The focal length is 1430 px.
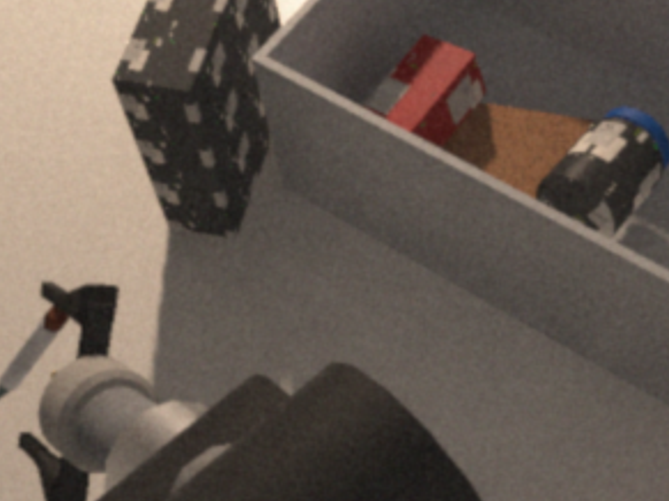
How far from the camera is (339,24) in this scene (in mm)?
1126

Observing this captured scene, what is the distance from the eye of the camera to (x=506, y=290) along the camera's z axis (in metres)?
1.084

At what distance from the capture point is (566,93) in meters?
1.217

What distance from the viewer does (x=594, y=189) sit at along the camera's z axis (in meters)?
1.032

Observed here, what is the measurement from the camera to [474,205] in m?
1.012

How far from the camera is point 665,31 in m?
1.143

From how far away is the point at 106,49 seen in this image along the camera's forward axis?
51.17 inches

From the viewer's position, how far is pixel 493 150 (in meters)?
1.142
